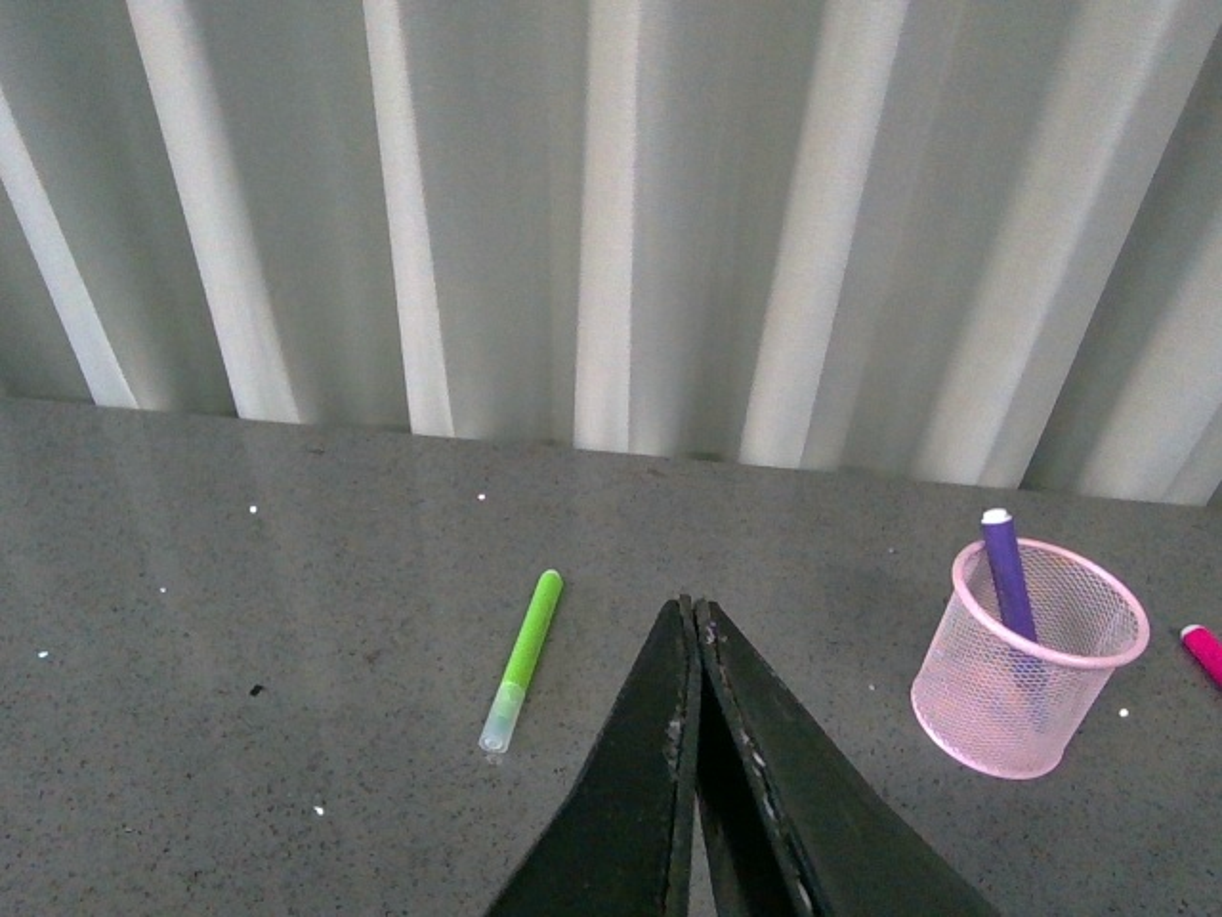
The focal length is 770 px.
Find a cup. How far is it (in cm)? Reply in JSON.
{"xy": [1030, 656], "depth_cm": 35.1}
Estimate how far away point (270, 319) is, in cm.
61.4
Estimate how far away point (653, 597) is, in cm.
50.5
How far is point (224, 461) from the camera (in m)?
0.618
